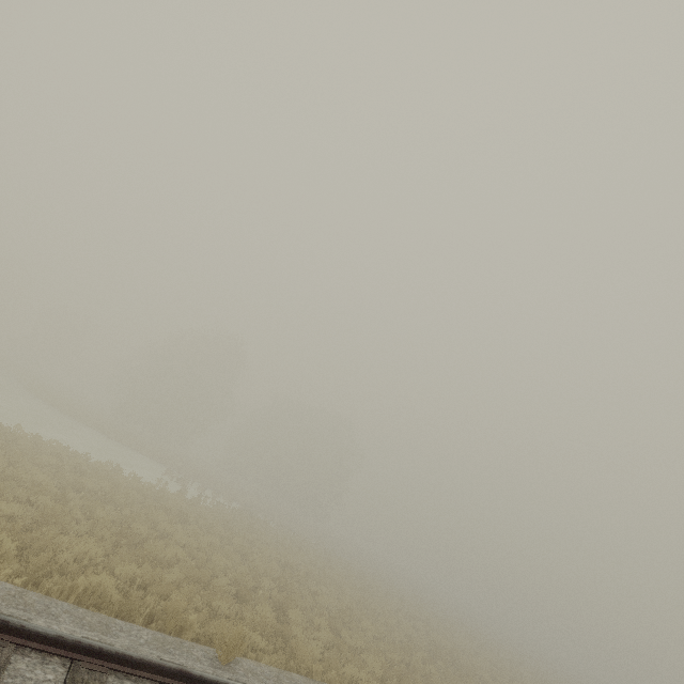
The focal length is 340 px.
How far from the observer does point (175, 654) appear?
600 cm

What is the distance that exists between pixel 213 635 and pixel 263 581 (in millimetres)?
5593

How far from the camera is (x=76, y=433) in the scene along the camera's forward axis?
27734mm

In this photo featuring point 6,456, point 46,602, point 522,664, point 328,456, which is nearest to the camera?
point 46,602

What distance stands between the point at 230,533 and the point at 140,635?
12037mm

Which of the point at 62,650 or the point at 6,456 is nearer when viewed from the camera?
the point at 62,650

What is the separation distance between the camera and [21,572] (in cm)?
651

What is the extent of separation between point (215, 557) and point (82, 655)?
8.59 metres

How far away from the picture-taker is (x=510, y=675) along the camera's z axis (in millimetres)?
19938

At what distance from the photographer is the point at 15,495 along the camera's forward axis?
9445 mm

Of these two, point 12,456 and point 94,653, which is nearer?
point 94,653

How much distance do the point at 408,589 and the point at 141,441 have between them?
33.1 m

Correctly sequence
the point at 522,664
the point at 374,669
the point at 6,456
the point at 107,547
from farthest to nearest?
the point at 522,664 → the point at 6,456 → the point at 374,669 → the point at 107,547

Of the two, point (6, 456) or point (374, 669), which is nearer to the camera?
point (374, 669)

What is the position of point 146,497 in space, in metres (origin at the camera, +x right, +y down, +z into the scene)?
(-9.48, 7.56, 16.62)

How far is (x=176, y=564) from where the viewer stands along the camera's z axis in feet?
34.1

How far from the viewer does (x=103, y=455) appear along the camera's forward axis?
2516 centimetres

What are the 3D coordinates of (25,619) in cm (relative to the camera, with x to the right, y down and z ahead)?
(-432, 378, 466)
